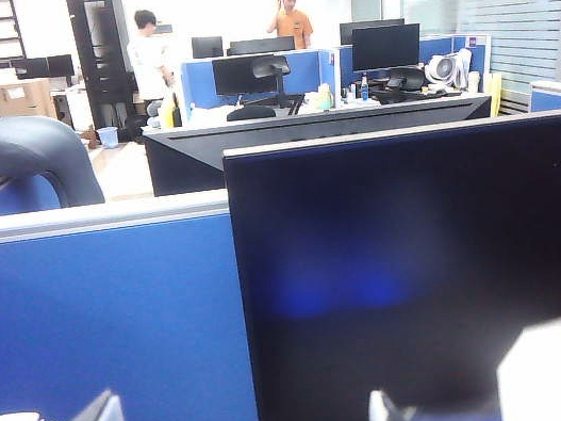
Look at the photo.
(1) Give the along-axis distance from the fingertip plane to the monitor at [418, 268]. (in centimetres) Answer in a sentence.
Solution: The approach-axis offset between the TCP and the monitor at [418, 268] is 34.5 cm.
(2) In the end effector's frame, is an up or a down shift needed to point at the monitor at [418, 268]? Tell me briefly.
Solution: Move the gripper down.
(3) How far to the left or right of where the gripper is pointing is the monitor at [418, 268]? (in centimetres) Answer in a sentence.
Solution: Seen from the wrist camera, the monitor at [418, 268] is offset from the fingertips by 14.1 cm to the right.
